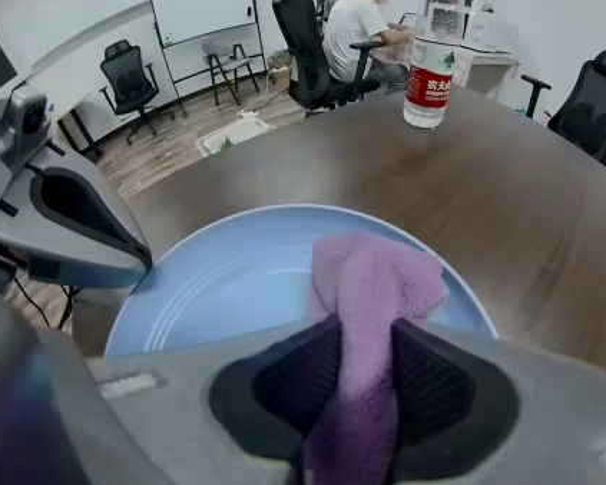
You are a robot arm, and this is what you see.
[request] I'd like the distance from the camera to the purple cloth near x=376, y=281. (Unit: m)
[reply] Looks like 0.105 m.
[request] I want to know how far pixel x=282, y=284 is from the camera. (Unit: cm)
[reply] Maybe 16.6 cm.
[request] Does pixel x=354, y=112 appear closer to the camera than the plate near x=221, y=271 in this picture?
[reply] no
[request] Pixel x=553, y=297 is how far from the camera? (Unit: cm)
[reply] About 10.9 cm.
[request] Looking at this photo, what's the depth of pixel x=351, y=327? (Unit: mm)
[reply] I'd say 103 mm.
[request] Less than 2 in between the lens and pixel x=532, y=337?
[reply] no
